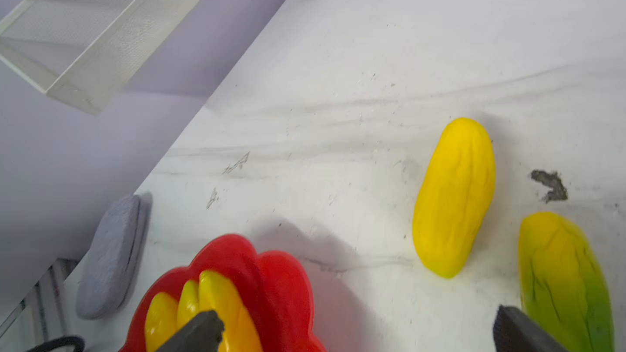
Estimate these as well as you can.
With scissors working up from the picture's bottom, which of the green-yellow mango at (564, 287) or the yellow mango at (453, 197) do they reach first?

The green-yellow mango.

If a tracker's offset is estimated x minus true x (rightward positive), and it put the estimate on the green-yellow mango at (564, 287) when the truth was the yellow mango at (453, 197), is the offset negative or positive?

Positive.

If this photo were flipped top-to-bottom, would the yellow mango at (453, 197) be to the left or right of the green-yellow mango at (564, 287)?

Left.

